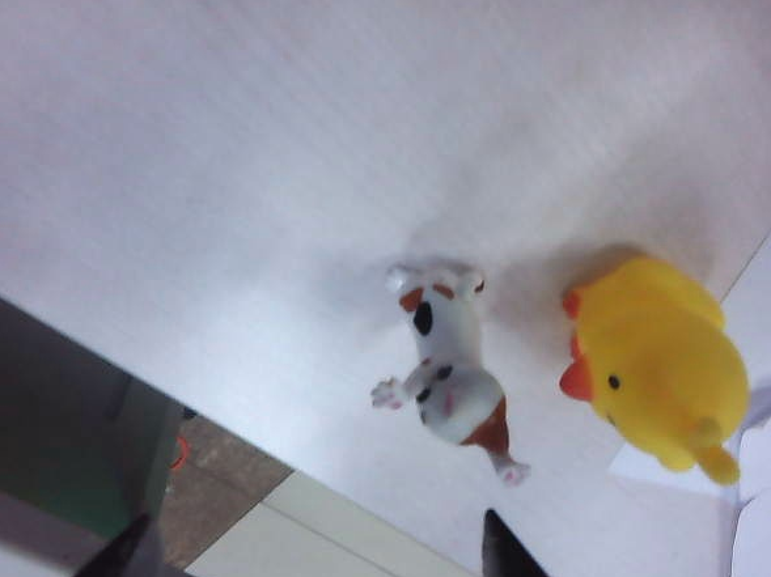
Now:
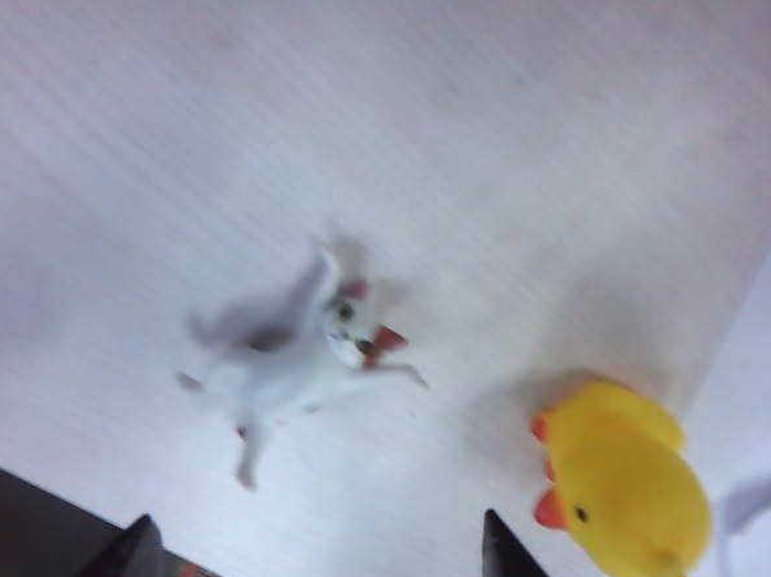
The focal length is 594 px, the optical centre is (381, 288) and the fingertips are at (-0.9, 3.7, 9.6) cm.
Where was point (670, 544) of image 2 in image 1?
[705, 414]
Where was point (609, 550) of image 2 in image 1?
[640, 414]
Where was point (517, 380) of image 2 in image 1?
[556, 250]
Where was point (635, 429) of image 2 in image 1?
[674, 305]
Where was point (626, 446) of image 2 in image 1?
[667, 318]
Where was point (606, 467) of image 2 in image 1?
[644, 337]
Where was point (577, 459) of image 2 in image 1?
[611, 332]
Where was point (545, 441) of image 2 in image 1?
[576, 316]
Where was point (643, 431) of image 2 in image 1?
[682, 307]
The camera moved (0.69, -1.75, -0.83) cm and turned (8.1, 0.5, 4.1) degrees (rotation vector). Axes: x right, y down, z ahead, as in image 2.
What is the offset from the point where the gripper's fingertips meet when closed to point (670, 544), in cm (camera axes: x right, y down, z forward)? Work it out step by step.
In image 1: (705, 414)
Lens distortion: small
Without the rotation = (705, 414) rotated by (-8.1, -0.5, -4.1) degrees = (722, 480)
Disparity in y = 480 - 544 = -64 px
Pixels from centre = 480 - 288 = 192 px
Depth = (focal length × move down - pixels from centre × move ahead) / disparity = (594 × (-1.75) - 192 × (-0.83)) / (-64) = (-1039.5 - (-159.36)) / (-64) = -880.14 / (-64) = 13.8 cm
Right of the camera = (x - centre x) × depth / focal length = (670 - 381) × 13.8 / 594 = 6.7 cm
Down from the camera = (y - centre y) × depth / focal length = (544 - 288) × 13.8 / 594 = 5.9 cm
Offset = (right, down, depth) - fingertips = (6.7, 5.9, 13.8) - (-0.9, 3.7, 9.6) = (7.6, 2.2, 4.2) cm
Between the fingers? no
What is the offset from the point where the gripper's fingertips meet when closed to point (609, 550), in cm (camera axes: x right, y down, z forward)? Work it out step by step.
In image 1: (640, 414)
Lens distortion: small
Without the rotation = (640, 414) rotated by (-8.1, -0.5, -4.1) degrees = (656, 485)
Disparity in y = 485 - 550 = -65 px
Pixels from centre = 485 - 288 = 197 px
Depth = (focal length × move down - pixels from centre × move ahead) / disparity = (594 × (-1.75) - 197 × (-0.83)) / (-65) = (-1039.5 - (-163.51)) / (-65) = -875.99 / (-65) = 13.5 cm
Right of the camera = (x - centre x) × depth / focal length = (609 - 381) × 13.5 / 594 = 5.2 cm
Down from the camera = (y - centre y) × depth / focal length = (550 - 288) × 13.5 / 594 = 6.0 cm
Offset = (right, down, depth) - fingertips = (5.2, 6.0, 13.5) - (-0.9, 3.7, 9.6) = (6.1, 2.3, 3.9) cm
Between the fingers? no
